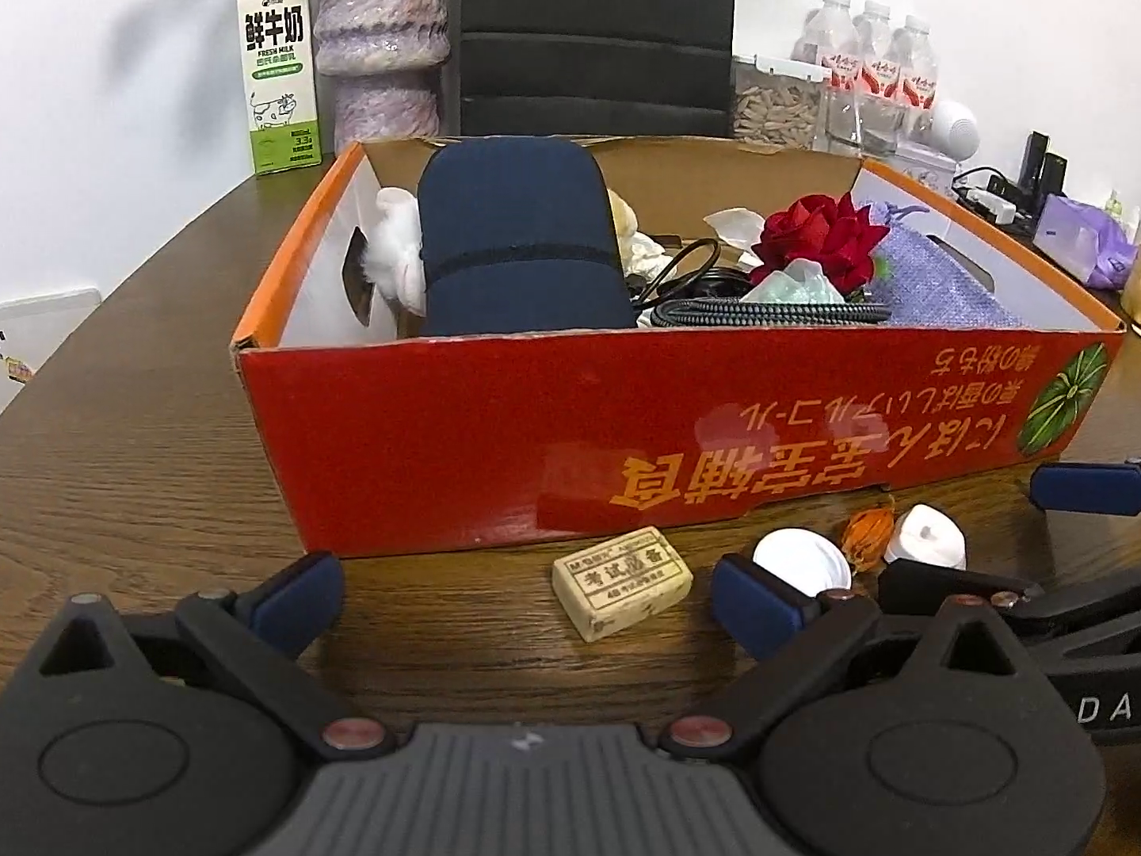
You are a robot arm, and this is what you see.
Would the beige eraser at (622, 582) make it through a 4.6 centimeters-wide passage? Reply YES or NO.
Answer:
YES.
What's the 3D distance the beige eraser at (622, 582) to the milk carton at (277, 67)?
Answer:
About 57.6 centimeters.
